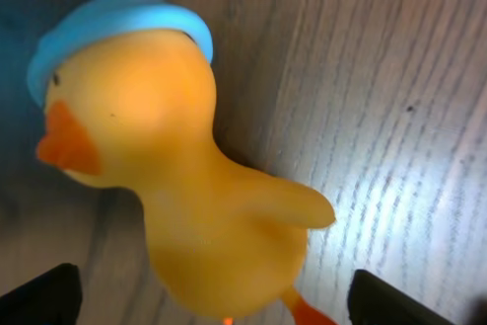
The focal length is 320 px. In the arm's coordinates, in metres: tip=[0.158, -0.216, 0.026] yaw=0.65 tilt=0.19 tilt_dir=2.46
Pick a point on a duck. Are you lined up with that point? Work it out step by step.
Duck: at (121, 78)
Where the gripper would land: (209, 293)
Gap right in the image: about -0.020 m
Gap up in the image: about 0.061 m
Image right, in the arm's axes = (cos(yaw), sin(yaw)) = (cos(0.65), sin(0.65)) = (0.796, 0.605)
Image up, in the arm's axes = (-sin(yaw), cos(yaw)) = (-0.605, 0.796)
Move = gap right * image right + gap up * image up = -0.020 * (0.796, 0.605) + 0.061 * (-0.605, 0.796) = (-0.053, 0.036) m
Goal = tip + move = (0.158, -0.216) + (-0.053, 0.036) = (0.105, -0.180) m
Distance to move = sqrt((-0.053)^2 + 0.036^2) = 0.064 m
Lined up (within 0.02 m)? 0.064 >= 0.02, so no
